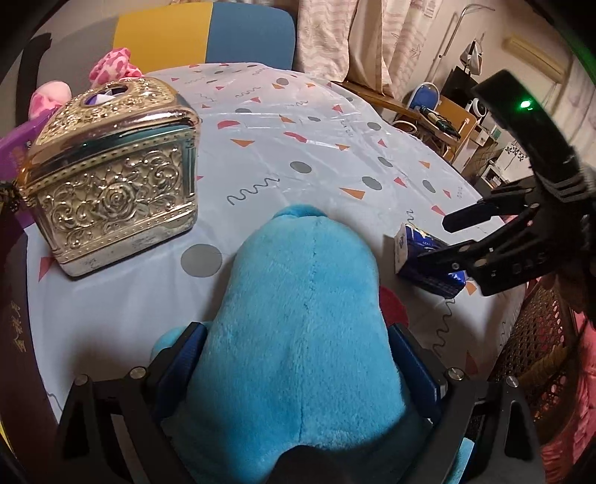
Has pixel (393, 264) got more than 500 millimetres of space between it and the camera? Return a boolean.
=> false
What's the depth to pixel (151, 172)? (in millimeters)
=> 107
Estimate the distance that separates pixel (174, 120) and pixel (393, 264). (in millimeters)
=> 206
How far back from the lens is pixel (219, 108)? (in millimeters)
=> 340
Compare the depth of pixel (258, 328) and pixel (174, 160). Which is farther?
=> pixel (174, 160)
